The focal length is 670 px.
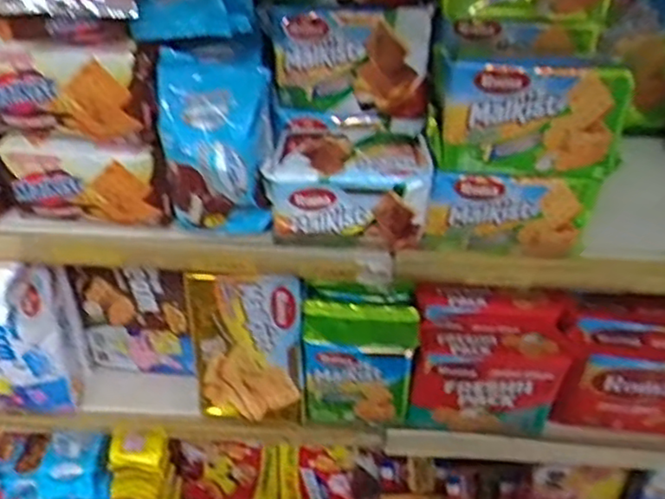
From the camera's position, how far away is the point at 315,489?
0.85 metres

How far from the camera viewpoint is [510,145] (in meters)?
0.46

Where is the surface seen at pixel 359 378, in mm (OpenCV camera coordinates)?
(26, 121, 633)

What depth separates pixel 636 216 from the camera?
1.970 ft

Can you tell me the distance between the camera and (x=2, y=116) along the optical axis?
474 millimetres

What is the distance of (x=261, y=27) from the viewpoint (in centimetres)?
50.7

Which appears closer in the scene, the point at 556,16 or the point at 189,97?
the point at 189,97

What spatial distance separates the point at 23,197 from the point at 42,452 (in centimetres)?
39.5

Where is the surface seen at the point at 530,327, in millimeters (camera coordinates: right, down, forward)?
(193, 76, 655)

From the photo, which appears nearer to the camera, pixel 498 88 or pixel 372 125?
pixel 498 88

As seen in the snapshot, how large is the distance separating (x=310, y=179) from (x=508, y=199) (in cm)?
14.3

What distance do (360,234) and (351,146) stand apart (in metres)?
0.07

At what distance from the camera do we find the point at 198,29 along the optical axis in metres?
0.45

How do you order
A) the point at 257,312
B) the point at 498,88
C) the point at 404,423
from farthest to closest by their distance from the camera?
the point at 404,423 > the point at 257,312 > the point at 498,88

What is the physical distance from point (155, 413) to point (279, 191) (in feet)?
1.12

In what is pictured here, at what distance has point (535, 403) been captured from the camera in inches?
25.73

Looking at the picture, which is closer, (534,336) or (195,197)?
(195,197)

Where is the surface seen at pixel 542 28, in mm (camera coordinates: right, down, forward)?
(158, -166, 506)

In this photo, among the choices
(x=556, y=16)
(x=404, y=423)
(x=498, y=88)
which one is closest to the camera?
(x=498, y=88)

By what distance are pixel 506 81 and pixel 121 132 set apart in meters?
0.26

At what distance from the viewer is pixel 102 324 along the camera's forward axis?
688mm

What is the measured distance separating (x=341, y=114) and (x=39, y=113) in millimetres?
215

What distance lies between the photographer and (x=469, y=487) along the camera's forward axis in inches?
31.35
